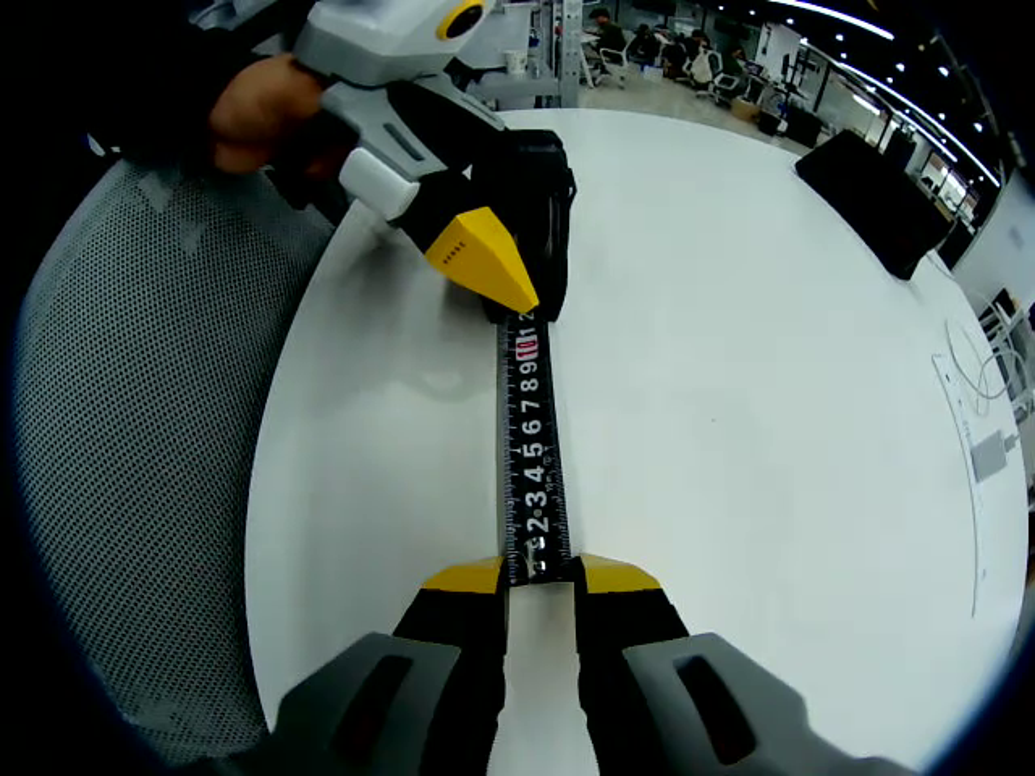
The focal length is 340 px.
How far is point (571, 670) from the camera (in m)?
0.10
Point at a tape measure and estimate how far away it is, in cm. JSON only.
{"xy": [537, 542], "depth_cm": 11.6}
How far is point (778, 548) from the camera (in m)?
0.12
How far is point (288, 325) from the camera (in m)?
0.21
